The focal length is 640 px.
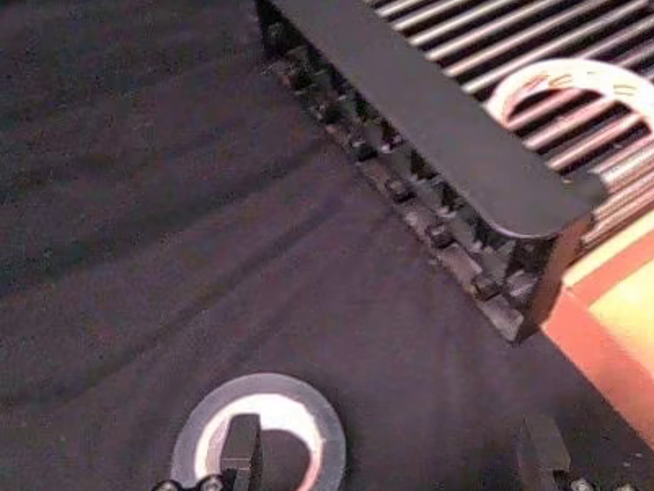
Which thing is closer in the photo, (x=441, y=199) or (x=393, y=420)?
(x=393, y=420)

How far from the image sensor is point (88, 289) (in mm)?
298

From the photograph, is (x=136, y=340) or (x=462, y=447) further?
(x=136, y=340)

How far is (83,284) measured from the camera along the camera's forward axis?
0.300m

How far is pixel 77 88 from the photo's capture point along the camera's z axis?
1.244ft

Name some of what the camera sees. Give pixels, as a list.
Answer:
- silver tape (260, 449)

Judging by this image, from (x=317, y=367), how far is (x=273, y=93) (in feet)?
0.551

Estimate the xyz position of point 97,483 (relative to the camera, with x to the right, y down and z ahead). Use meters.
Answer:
(-0.086, 0.090, 0.247)

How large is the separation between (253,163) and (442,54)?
0.121 metres

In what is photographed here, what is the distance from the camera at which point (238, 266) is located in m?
0.297

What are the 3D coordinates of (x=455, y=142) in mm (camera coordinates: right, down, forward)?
(43, -34, 212)

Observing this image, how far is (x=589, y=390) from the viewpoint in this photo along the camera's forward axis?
9.72 inches

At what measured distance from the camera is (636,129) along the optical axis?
31.5 centimetres

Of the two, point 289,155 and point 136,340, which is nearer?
point 136,340

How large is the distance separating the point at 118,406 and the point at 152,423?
17 mm

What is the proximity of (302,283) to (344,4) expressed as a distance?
0.394ft

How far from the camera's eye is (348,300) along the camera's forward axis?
0.281 m

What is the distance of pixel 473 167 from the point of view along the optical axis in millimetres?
205
